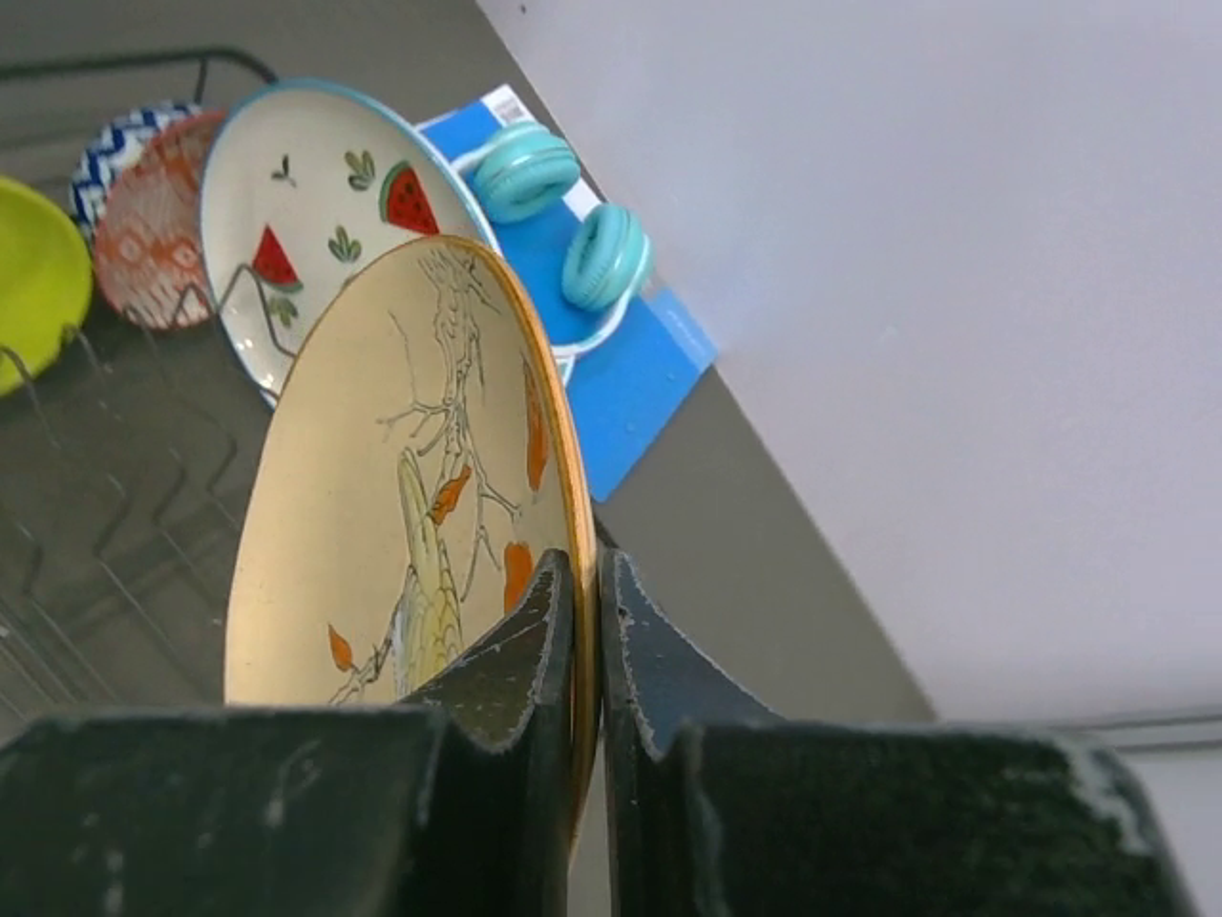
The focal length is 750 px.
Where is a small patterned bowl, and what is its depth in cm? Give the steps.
Location: (117, 148)
Edges: (71, 215), (165, 102)
Span in pixels = √((165 − 71)² + (215 − 102)²) = 147 px
Physical span ≈ 6.6 cm
Depth = focal length × physical span ÷ span in pixels = 750 × 6.6 ÷ 147 = 33.7 cm
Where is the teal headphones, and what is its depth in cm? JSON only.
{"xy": [524, 170], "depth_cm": 56.5}
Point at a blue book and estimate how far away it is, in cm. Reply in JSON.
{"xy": [631, 386], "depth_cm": 65.0}
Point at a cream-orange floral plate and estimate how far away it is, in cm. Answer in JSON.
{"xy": [417, 482], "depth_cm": 20.4}
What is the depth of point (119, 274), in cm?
35.8
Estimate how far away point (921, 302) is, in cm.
61.7
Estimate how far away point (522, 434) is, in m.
0.168
